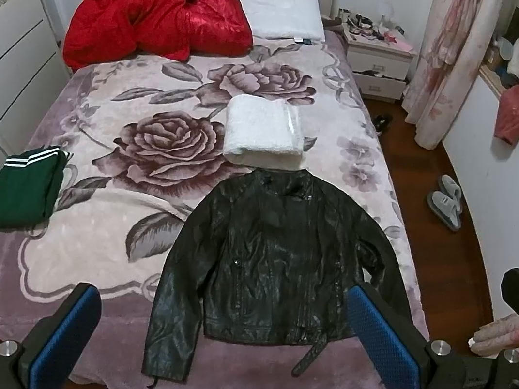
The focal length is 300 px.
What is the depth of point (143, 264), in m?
0.750
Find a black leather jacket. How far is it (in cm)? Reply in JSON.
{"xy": [269, 261], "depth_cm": 73.6}
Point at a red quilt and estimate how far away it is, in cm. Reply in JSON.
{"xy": [153, 9], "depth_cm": 116.7}
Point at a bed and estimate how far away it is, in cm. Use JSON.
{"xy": [86, 256], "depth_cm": 76.5}
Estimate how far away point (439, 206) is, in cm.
124.7
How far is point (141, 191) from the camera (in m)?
0.885
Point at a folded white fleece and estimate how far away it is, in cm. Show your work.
Pixel: (264, 132)
Edge pixels: (225, 128), (303, 136)
Apparent size = √((303 - 225)² + (136 - 128)²) = 78 px
Physical size ≈ 24.5 cm
Distance = focal length · physical size / apparent size = 300 · 24.5 / 78 = 94.2 cm
